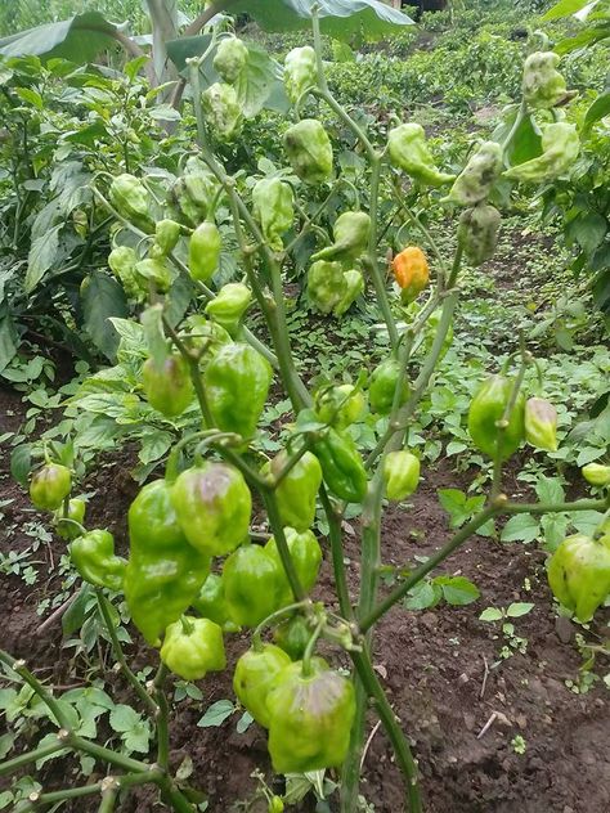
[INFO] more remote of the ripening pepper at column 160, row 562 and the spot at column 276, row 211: the spot at column 276, row 211
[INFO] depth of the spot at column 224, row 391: 46.2 centimeters
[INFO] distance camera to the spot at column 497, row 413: 49.5 centimeters
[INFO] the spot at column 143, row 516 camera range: 44.0 centimeters
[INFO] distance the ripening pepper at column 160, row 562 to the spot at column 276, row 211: 17.8 centimeters
